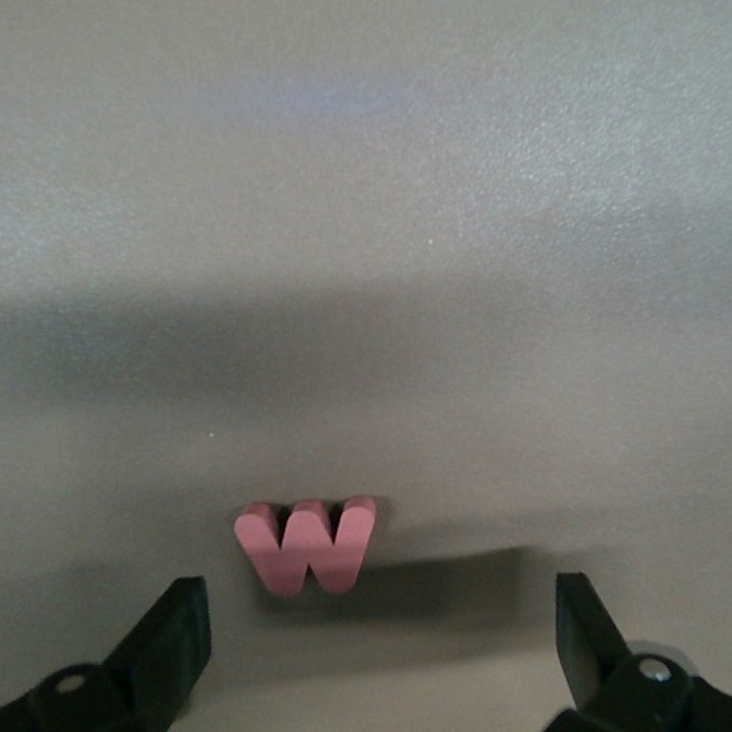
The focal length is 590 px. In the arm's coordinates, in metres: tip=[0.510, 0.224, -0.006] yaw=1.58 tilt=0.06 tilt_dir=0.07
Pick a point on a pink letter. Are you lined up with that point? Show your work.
Pink letter: pixel (282, 560)
Spot straight below the gripper: (383, 583)
Offset right in the image ≈ -0.025 m
Offset up in the image ≈ 0.014 m
Image right, in the arm's axes = (cos(yaw), sin(yaw)) = (cos(1.58), sin(1.58)) = (-0.009, 1.000)
Image up, in the arm's axes = (-sin(yaw), cos(yaw)) = (-1.000, -0.009)
Move = offset right × image right + offset up × image up = -0.025 × (-0.009, 1.000) + 0.014 × (-1.000, -0.009) = (-0.014, -0.025) m
New position = tip + move = (0.510, 0.224) + (-0.014, -0.025) = (0.496, 0.199) m
Distance to move = √((-0.014)² + (-0.025)²) = 0.029 m
Lined up (within 0.02 m)? 0.029 ≥ 0.02, so no
